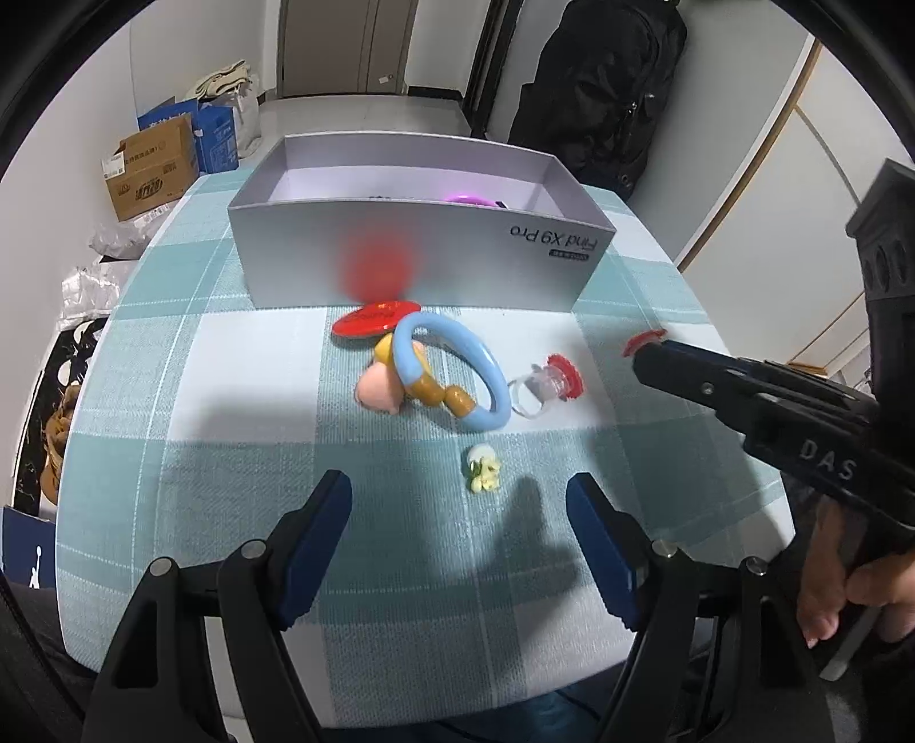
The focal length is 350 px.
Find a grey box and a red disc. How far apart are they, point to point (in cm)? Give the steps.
Grey box: pixel (341, 218), depth ≈ 12.7 cm
Red disc: pixel (376, 318), depth ≈ 14.7 cm
Offset in the image plane ≈ 4.2 cm
Depth offset = 14.7 − 12.7 = 2.0 cm
Distance = √(offset in the image plane² + depth offset²) = √(4.2² + 2.0²) = 4.7 cm
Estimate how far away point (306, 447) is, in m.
0.131
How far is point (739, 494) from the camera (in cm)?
15.5
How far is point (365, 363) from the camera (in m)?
0.157
